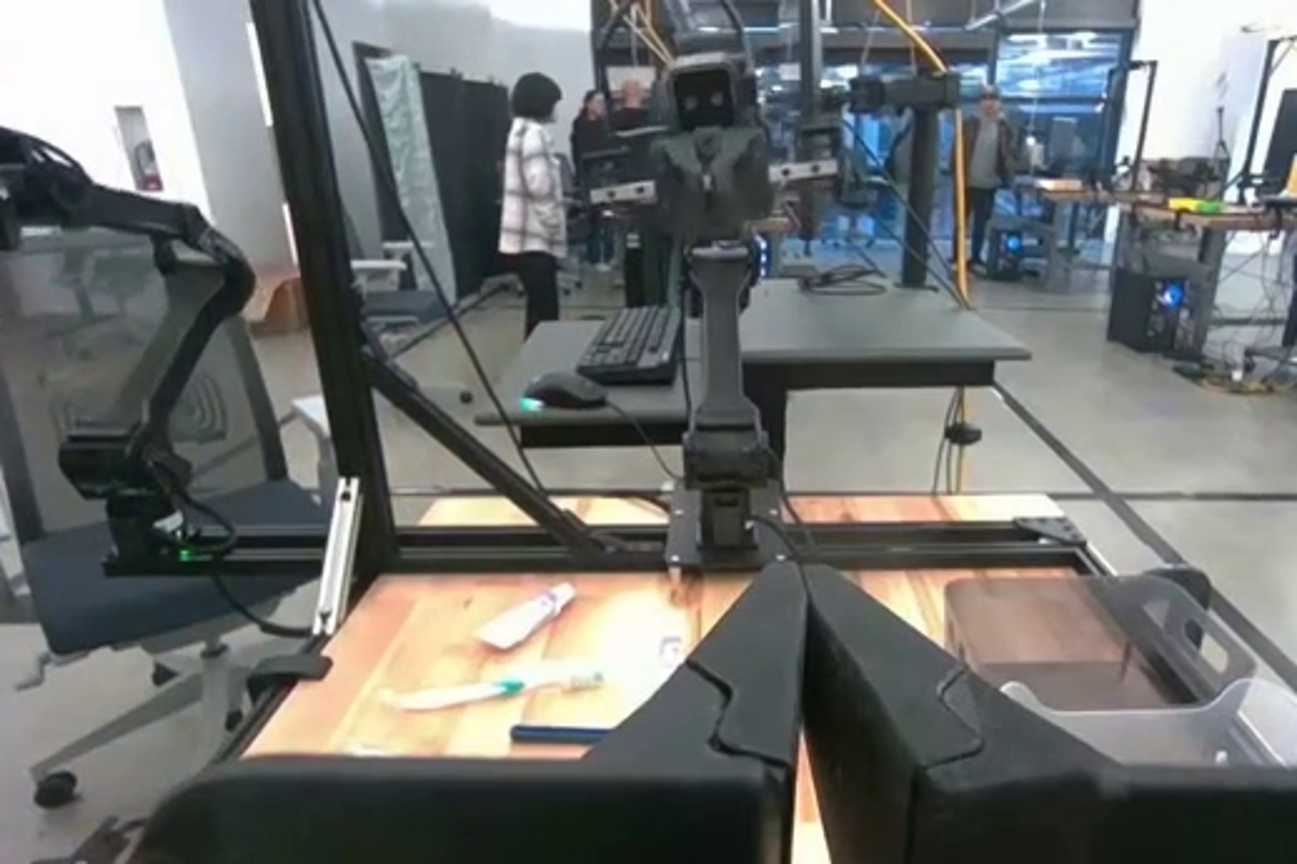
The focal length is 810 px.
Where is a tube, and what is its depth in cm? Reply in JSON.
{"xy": [522, 617], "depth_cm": 74.9}
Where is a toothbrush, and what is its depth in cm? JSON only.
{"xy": [504, 689], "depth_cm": 65.4}
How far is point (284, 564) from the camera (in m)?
0.82
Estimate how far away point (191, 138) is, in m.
4.46
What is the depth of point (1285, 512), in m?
2.89
